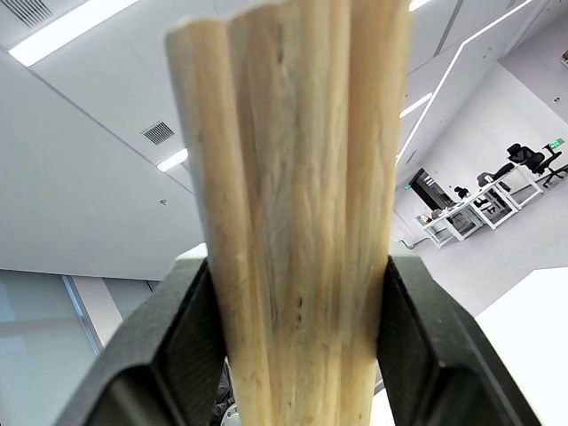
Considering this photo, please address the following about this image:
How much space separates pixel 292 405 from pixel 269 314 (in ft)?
0.113

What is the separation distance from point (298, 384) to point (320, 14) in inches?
3.78

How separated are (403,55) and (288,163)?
3.6 centimetres

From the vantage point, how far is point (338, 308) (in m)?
0.073

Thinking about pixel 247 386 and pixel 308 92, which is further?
pixel 247 386

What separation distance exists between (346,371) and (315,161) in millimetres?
63

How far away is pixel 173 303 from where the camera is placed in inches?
2.40

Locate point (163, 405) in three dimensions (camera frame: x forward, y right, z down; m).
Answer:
(0.054, -0.026, 0.036)

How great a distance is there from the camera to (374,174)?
0.065 meters

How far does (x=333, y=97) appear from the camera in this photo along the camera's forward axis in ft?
0.198

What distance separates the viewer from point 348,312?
0.074 metres

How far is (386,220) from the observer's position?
0.227 ft

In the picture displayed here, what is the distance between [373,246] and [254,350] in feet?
0.147

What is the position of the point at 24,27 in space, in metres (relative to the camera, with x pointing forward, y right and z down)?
(1.202, -1.256, -0.925)

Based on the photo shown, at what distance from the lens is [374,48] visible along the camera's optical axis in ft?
0.195

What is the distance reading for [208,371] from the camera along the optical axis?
0.227ft

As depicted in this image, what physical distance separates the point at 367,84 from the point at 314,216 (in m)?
0.032

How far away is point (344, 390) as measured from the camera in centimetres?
8.5

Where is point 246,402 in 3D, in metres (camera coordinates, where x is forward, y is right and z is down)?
(0.086, -0.015, 0.056)
